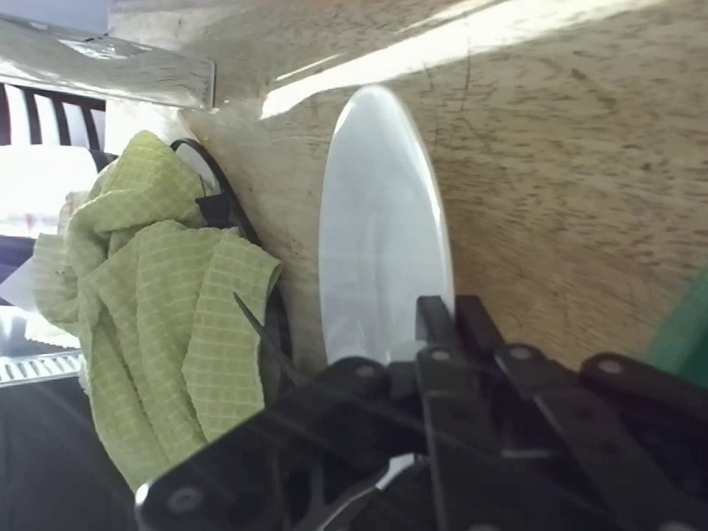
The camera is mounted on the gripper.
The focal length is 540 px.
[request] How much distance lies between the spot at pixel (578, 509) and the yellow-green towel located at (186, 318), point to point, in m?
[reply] 0.348 metres
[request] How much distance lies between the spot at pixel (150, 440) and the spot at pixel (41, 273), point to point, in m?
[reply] 0.159 metres
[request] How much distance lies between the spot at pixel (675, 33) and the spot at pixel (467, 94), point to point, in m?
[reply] 0.081 metres
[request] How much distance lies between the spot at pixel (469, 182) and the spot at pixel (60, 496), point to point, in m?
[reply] 0.424 metres
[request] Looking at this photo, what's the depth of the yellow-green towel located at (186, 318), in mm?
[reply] 394 millimetres
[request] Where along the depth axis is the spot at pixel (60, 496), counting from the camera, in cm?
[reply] 44.3 centimetres
